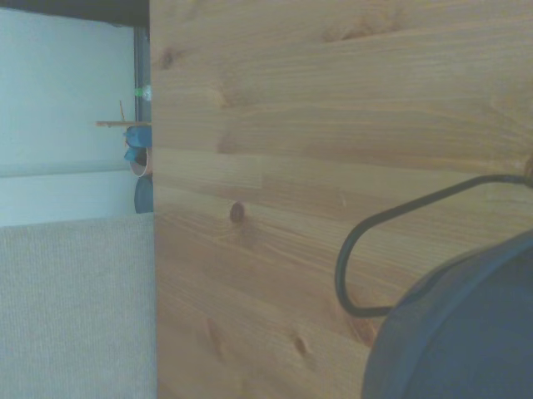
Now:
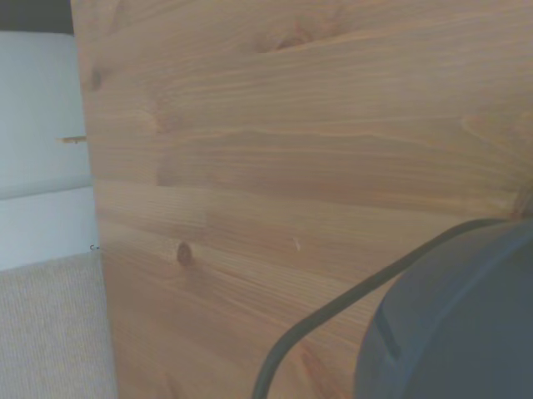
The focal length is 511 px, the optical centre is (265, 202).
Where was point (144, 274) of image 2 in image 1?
[195, 232]
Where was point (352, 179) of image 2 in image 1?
[397, 146]
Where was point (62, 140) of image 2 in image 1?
[97, 123]
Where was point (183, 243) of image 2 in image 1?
[237, 203]
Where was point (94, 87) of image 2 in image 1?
[164, 67]
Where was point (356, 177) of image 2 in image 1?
[401, 144]
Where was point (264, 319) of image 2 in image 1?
[307, 265]
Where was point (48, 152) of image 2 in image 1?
[82, 134]
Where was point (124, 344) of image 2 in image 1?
[168, 295]
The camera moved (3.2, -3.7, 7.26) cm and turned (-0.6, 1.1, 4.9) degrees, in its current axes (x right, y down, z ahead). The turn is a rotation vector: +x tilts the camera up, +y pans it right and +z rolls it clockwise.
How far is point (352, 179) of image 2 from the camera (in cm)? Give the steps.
Same point in image 1: (397, 146)
Lens distortion: small
Without the rotation = (397, 146) rotated by (0.6, -1.1, -4.9) degrees = (381, 130)
Disparity in y = 130 - 179 = -49 px
Pixels from centre = 130 - 202 = -72 px
Depth = (focal length * move down - pixels from centre * move ahead) / disparity = (511 * (-3.7) - (-72) * 7.26) / (-49) = (-1890.7 - (-522.72)) / (-49) = -1367.98 / (-49) = 27.9 cm
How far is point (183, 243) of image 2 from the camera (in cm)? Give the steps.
Same point in image 1: (237, 203)
Lens distortion: small
Without the rotation = (237, 203) rotated by (0.6, -1.1, -4.9) degrees = (227, 200)
Disparity in x = 227 - 183 = 44 px
Pixels from centre = 227 - 265 = -38 px
Depth = (focal length * move right - pixels from centre * move ahead) / disparity = (511 * 3.2 - (-38) * 7.26) / 44 = (1635.2 - (-275.88)) / 44 = 1911.08 / 44 = 43.4 cm
